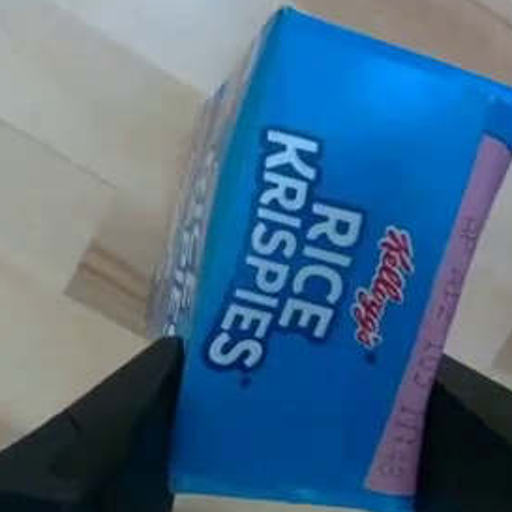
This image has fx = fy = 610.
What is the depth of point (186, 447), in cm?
8.6
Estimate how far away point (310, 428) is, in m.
0.09
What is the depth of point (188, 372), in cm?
8.6
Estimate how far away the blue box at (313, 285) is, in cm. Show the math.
Physical size ≈ 6.7 cm
Edges: (251, 496), (386, 45)
Size in the image = √((386 - 251)² + (496 - 45)²) = 471 px
Depth = focal length × physical size / size in the image = 610 × 6.7 / 471 = 8.7 cm
